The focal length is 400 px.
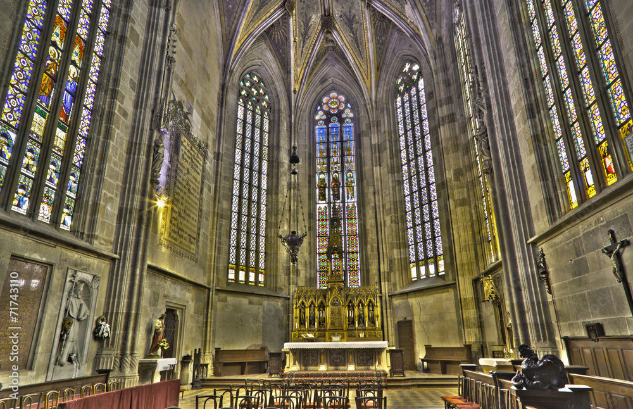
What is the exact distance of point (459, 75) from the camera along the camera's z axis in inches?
604

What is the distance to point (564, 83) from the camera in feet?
26.5

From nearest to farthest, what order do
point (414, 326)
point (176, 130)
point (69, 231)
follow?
point (69, 231), point (176, 130), point (414, 326)

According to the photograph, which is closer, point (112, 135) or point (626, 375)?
point (626, 375)

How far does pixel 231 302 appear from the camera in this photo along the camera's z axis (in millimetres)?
15750

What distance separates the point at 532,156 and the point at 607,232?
10.3 feet

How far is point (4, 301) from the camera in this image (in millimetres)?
6633

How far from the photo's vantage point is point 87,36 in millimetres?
9531

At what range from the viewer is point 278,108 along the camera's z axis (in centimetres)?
2056

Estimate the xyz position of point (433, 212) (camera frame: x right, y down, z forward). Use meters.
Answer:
(4.88, 0.33, 16.80)

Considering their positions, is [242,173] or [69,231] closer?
[69,231]

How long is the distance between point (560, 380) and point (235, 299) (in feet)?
43.0

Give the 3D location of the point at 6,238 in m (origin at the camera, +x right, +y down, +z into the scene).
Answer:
(-5.18, 0.57, 6.72)

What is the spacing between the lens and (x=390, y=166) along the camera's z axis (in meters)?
18.9

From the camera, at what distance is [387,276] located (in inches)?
701

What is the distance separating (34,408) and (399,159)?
16.2 metres

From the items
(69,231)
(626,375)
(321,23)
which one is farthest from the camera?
(321,23)

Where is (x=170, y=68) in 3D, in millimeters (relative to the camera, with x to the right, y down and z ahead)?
(-4303, -4023, 11844)

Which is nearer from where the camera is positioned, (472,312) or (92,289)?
(92,289)

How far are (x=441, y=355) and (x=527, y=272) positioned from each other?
6.65m

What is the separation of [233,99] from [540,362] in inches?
643

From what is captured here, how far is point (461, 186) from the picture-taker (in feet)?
49.2

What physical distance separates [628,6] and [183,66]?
1172 cm
